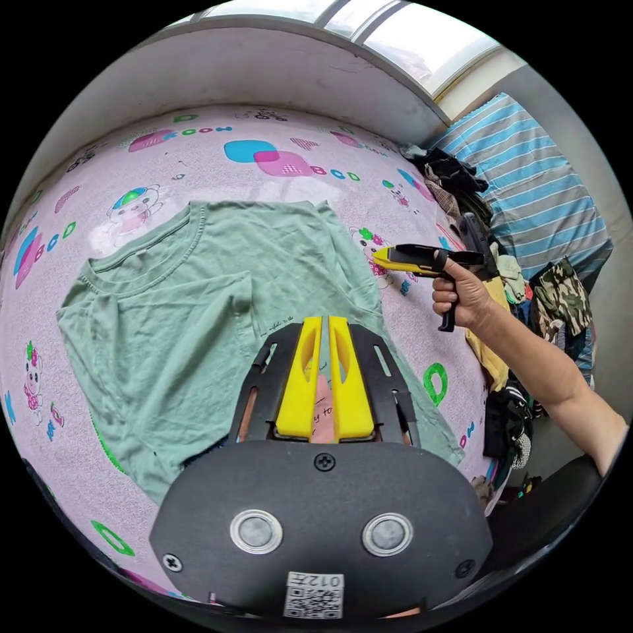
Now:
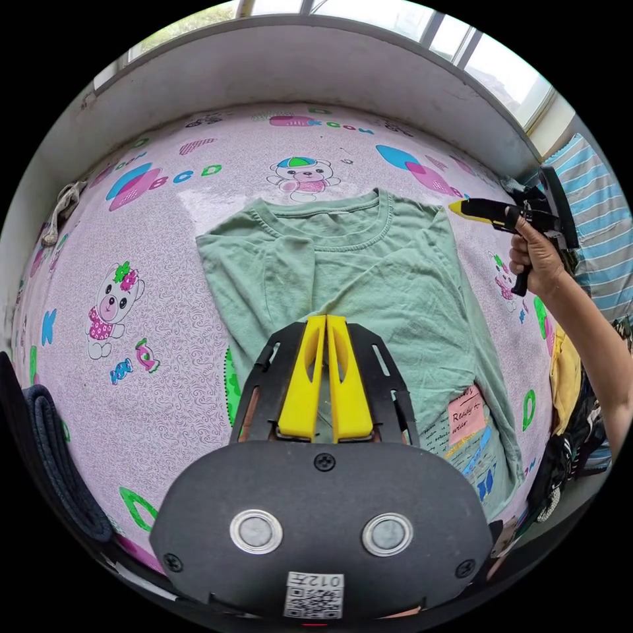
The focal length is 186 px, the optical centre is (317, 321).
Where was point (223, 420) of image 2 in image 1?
[103, 453]
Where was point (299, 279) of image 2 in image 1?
[107, 334]
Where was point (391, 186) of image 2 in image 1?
[220, 190]
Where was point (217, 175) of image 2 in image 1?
[71, 235]
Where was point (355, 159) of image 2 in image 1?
[188, 171]
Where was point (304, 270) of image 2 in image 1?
[109, 324]
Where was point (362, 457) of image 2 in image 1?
on the gripper
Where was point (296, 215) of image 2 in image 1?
[112, 265]
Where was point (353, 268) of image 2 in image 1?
[149, 307]
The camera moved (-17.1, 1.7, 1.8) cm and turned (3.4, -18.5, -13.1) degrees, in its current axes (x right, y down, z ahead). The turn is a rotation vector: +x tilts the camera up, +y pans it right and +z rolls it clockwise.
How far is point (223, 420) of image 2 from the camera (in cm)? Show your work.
Match in image 1: (103, 453)
Lens distortion: too large to triangulate
Depth by eye ~ 15.3 cm
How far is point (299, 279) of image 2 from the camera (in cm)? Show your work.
Match in image 1: (107, 334)
Lens distortion: too large to triangulate
Depth by eye ~ 18.5 cm
